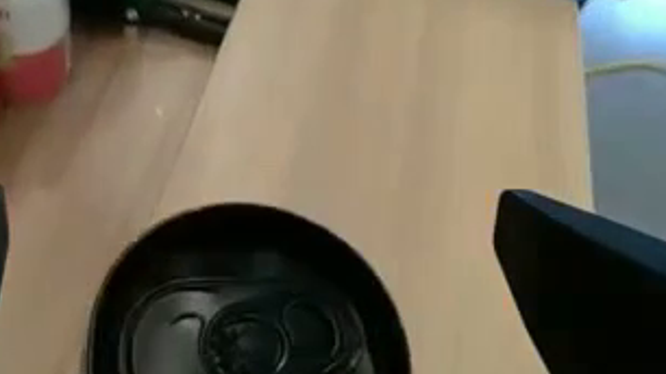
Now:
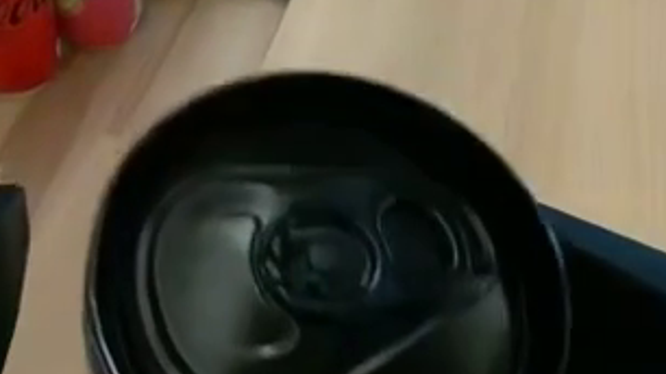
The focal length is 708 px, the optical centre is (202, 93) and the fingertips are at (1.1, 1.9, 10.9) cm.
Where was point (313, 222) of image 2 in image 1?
[240, 319]
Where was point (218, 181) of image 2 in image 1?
[173, 291]
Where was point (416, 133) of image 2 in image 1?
[314, 257]
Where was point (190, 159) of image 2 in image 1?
[153, 274]
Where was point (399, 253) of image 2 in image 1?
[299, 339]
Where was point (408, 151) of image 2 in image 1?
[308, 270]
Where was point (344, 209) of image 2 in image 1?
[262, 310]
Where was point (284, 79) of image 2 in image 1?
[219, 208]
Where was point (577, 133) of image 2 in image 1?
[456, 185]
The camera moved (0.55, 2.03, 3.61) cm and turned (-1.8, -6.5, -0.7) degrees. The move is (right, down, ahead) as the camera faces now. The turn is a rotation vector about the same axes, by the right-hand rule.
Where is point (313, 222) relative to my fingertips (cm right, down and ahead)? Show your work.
Match in image 1: (240, 319)
Lens distortion: small
Without the rotation = (240, 319) rotated by (1.8, 6.5, 0.7) degrees = (318, 298)
Disparity in y = 298 - 222 = 76 px
Pixels from centre = 298 - 93 = 205 px
Depth = (focal length * move down - pixels from centre * move ahead) / disparity = (708 * 2.03 - 205 * 3.61) / 76 = (1437.24 - 740.05) / 76 = 697.19 / 76 = 9.2 cm
Right of the camera = (x - centre x) * depth / focal length = (313 - 202) * 9.2 / 708 = 1.4 cm
Down from the camera = (y - centre y) * depth / focal length = (222 - 93) * 9.2 / 708 = 1.7 cm
Offset = (right, down, depth) - fingertips = (1.4, 1.7, 9.2) - (1.1, 1.9, 10.9) = (0.3, -0.2, -1.7) cm
If I closed now, would that point be between the fingertips? yes
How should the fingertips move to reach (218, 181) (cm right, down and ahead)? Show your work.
Match in image 1: (173, 291)
Lens distortion: small
Without the rotation = (173, 291) rotated by (1.8, 6.5, 0.7) degrees = (251, 268)
Disparity in y = 268 - 181 = 87 px
Pixels from centre = 268 - 93 = 175 px
Depth = (focal length * move down - pixels from centre * move ahead) / disparity = (708 * 2.03 - 175 * 3.61) / 87 = (1437.24 - 631.75) / 87 = 805.49 / 87 = 9.3 cm
Right of the camera = (x - centre x) * depth / focal length = (218 - 202) * 9.3 / 708 = 0.2 cm
Down from the camera = (y - centre y) * depth / focal length = (181 - 93) * 9.3 / 708 = 1.2 cm
Offset = (right, down, depth) - fingertips = (0.2, 1.2, 9.3) - (1.1, 1.9, 10.9) = (-0.9, -0.7, -1.6) cm
If I closed now, would that point be between the fingertips? maybe
